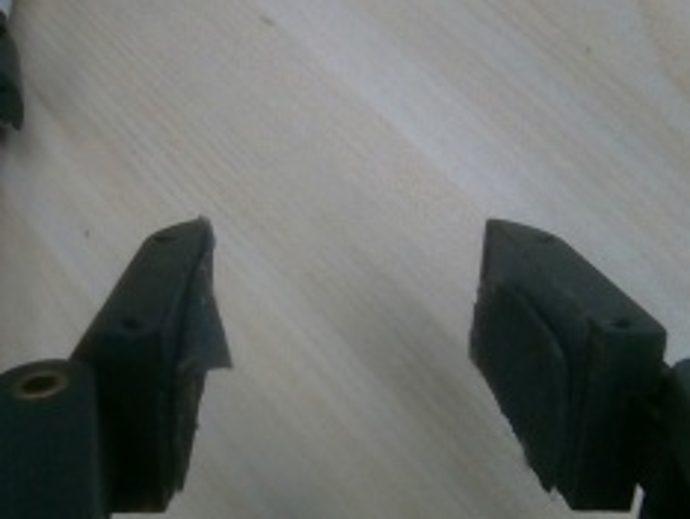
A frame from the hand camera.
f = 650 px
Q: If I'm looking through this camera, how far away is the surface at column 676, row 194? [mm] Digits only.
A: 148
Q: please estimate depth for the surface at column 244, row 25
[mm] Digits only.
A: 164
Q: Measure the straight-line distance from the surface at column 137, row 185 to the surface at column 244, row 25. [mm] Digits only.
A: 50
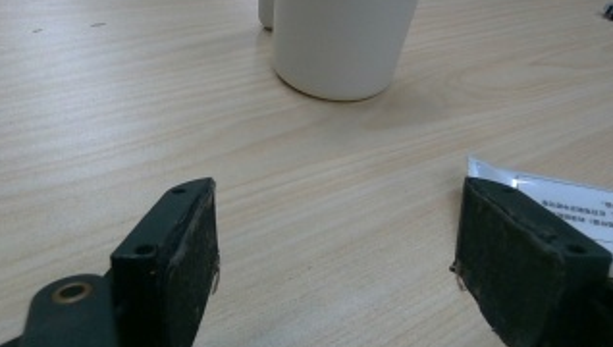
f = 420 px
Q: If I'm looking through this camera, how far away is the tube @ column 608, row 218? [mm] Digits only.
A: 153
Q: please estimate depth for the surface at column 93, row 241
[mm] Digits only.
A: 139
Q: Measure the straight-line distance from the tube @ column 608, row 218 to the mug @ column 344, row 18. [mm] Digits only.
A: 132
